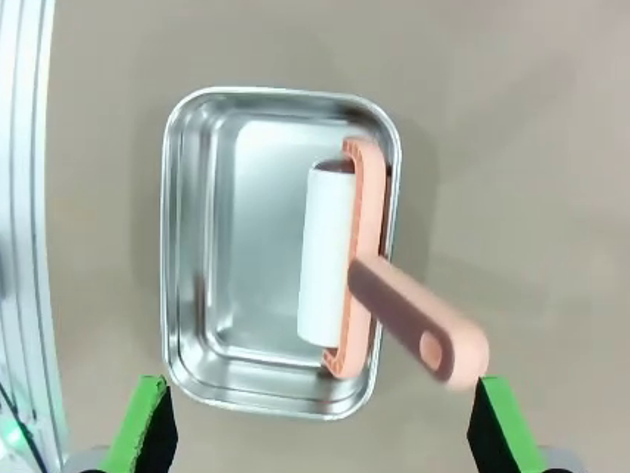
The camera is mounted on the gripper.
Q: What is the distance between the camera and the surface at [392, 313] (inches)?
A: 9 inches, roughly.
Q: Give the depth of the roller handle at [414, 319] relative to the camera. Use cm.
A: Roughly 20 centimetres from the viewpoint.
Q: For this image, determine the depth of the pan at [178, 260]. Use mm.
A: 314 millimetres.
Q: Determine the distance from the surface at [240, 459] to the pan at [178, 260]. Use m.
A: Close to 0.17 metres.
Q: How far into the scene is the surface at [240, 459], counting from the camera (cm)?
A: I'd say 38 centimetres.
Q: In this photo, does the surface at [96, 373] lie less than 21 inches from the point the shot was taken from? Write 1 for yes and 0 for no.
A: 1
